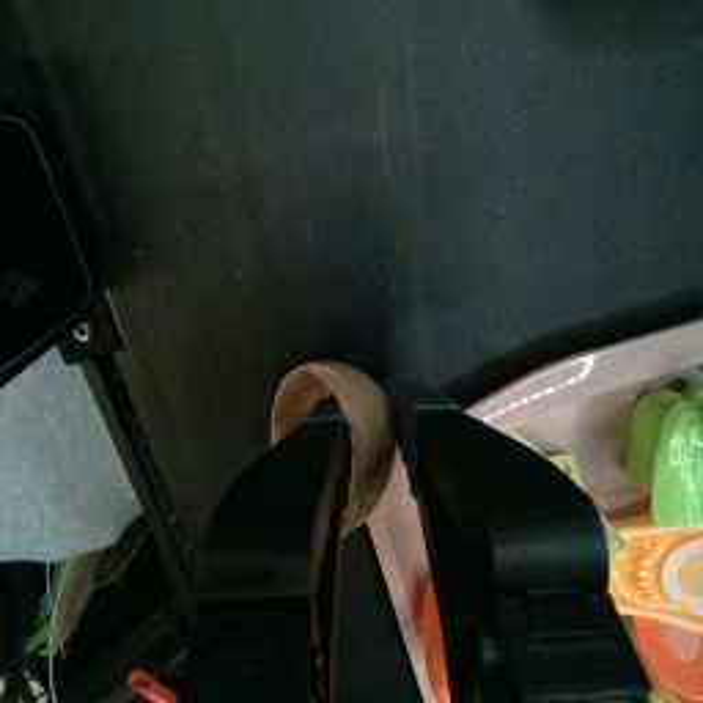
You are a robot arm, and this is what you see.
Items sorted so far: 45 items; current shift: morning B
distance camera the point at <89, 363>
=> ~16.2cm.
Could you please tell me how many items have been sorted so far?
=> 45 items
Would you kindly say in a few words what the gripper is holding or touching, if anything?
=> A thin, curved brown shell-like piece
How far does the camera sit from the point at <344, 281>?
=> ~15.5cm.
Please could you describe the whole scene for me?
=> A black two-fingered gripper reaches over a dark surface with a thin, curved brown piece at its jaws. To the right is a pale pink tray holding colourful items, including a shiny green one and some orange ones. On the left are a black device with rounded corners and a grey area beyond the edge of the surface.
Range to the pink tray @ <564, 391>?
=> ~16.4cm.
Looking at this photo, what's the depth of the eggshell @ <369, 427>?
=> ~13.4cm.
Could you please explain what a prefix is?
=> A prefix is a group of letters added to the start of a word to change its meaning.
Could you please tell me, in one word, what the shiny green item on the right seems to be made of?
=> Plastic
